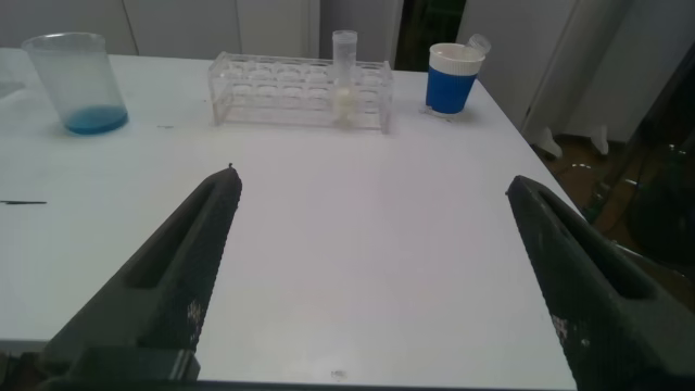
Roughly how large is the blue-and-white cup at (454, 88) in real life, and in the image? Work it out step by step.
Real span ≈ 9.9 cm
Endpoints: (452, 113), (458, 45)
Span in the image = sqrt((458 - 452)^2 + (113 - 45)^2) = 68 px
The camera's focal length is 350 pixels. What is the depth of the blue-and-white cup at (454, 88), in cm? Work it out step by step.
Depth = focal length * real span / span in the image = 350 * 9.9 / 68 = 51.0 cm
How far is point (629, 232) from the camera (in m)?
1.40
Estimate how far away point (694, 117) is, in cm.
132.8
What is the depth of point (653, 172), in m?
1.43
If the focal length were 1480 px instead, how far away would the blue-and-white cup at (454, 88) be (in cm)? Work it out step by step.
Depth = focal length * real span / span in the image = 1480 * 9.9 / 68 = 215.5 cm
